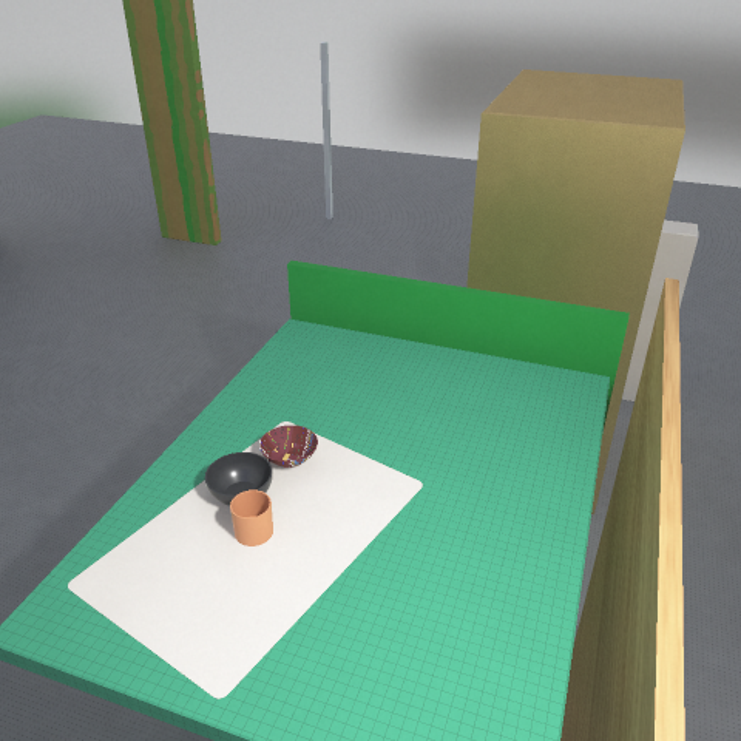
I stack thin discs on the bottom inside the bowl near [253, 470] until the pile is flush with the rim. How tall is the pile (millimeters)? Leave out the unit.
35
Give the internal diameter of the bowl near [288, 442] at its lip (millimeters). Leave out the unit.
82
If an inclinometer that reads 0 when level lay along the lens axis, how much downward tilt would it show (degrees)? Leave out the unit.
33
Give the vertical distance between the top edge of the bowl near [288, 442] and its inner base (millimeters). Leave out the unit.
31
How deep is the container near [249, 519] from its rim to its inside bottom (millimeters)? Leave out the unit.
42
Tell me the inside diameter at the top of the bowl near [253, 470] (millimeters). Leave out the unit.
86
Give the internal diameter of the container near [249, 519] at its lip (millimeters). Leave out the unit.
48
